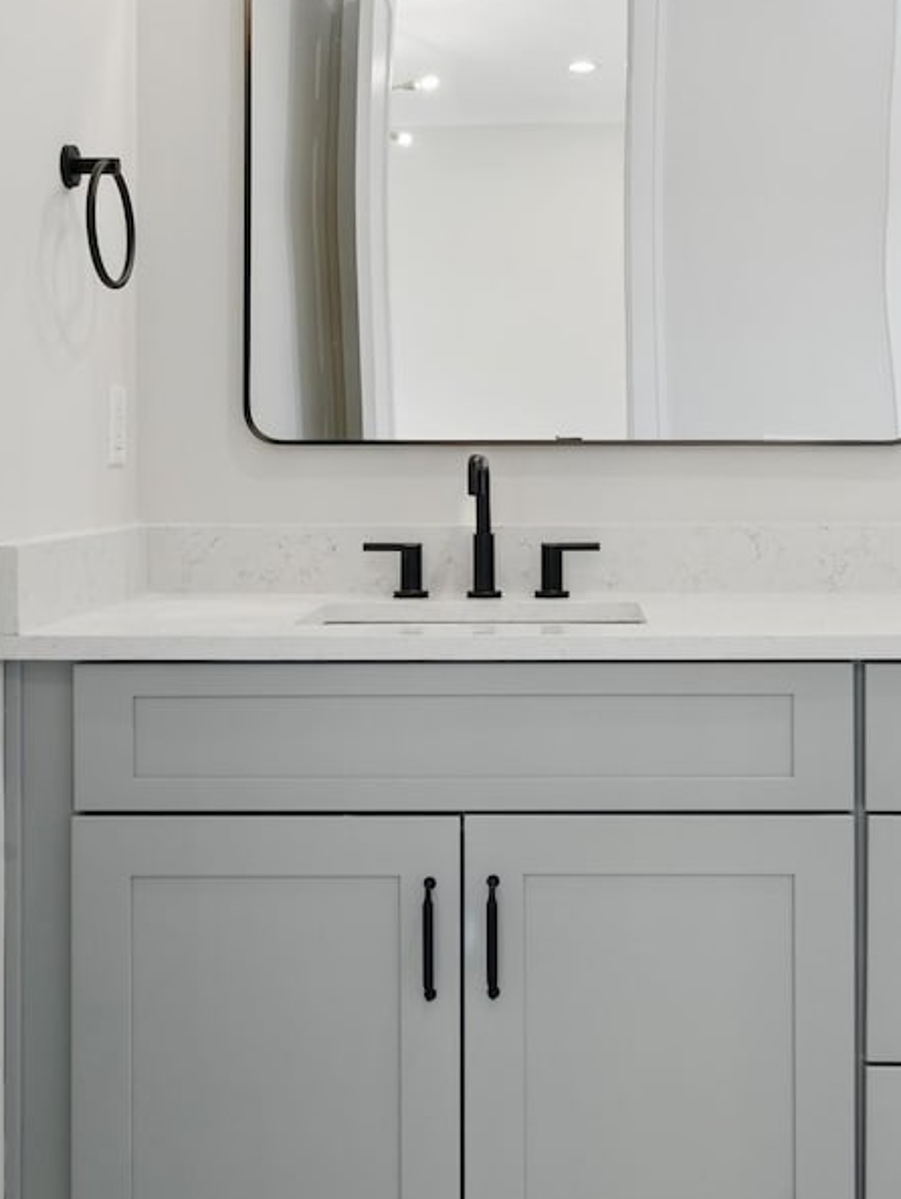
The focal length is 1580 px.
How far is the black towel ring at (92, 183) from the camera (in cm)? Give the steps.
Endpoints: (72, 145), (121, 290)
Physical size ≈ 20.6 cm
Apparent size = √((121 − 72)² + (290 − 145)²) = 153 px
Depth = focal length × physical size ÷ apparent size = 1580 × 20.6 ÷ 153 = 212.7 cm
